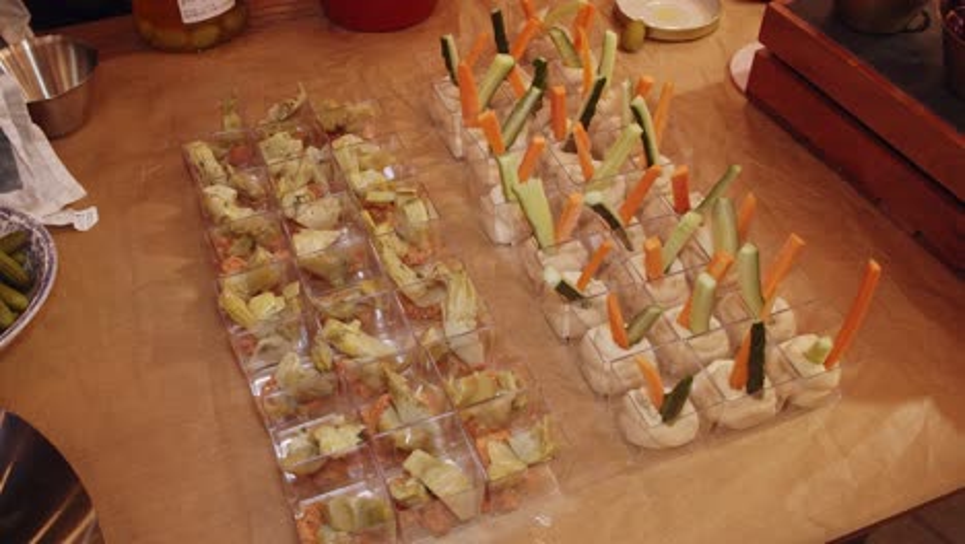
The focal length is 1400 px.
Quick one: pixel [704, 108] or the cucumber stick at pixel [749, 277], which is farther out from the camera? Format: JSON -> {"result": "pixel [704, 108]"}
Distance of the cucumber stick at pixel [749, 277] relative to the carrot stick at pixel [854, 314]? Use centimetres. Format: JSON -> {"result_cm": 6.0}
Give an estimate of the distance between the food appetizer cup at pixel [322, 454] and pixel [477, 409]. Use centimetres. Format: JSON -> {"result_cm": 8.5}
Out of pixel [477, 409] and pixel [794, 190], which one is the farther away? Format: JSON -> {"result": "pixel [794, 190]"}
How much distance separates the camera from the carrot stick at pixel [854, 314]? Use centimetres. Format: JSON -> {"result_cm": 75.5}
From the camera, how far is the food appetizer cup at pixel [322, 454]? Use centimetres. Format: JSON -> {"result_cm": 72.4}
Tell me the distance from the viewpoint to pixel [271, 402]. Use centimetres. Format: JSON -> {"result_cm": 76.0}
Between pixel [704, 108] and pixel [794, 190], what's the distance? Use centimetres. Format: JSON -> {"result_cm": 10.2}
